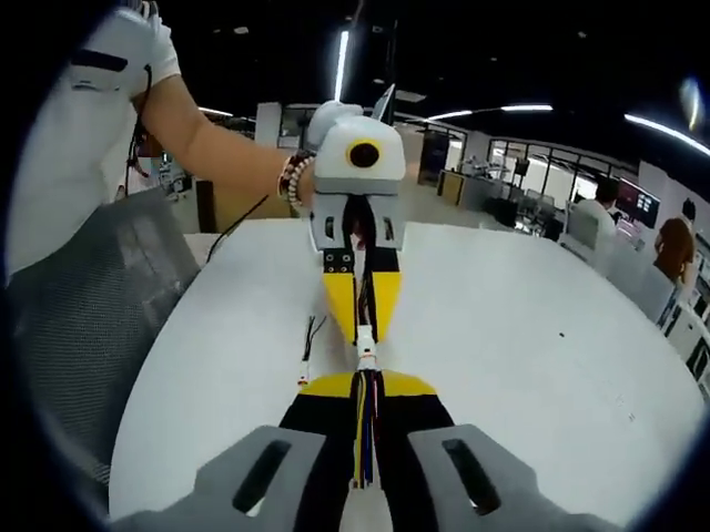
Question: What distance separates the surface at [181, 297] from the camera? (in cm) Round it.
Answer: about 28 cm

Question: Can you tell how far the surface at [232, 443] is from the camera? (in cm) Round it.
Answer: about 13 cm

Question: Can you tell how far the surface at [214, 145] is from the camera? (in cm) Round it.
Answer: about 26 cm

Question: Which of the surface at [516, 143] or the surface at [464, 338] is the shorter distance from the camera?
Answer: the surface at [464, 338]

